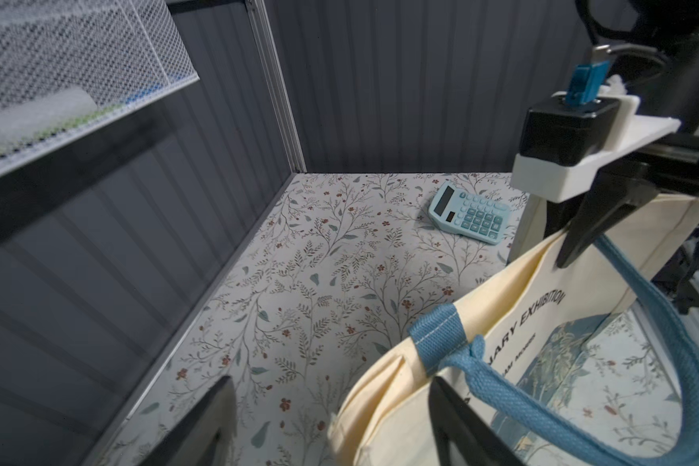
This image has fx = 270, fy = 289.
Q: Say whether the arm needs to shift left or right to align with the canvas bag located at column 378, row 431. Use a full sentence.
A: From the hand's current position, the canvas bag located at column 378, row 431 is to the right.
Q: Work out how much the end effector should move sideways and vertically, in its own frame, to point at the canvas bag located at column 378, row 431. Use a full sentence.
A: The sideways and vertical offset from the gripper's axis to the canvas bag located at column 378, row 431 is 2.4 cm to the right and 5.0 cm down.
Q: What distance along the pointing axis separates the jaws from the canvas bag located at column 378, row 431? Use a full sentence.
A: Measured along the approach axis, the fingertips are short of the canvas bag located at column 378, row 431 by 1.4 cm.
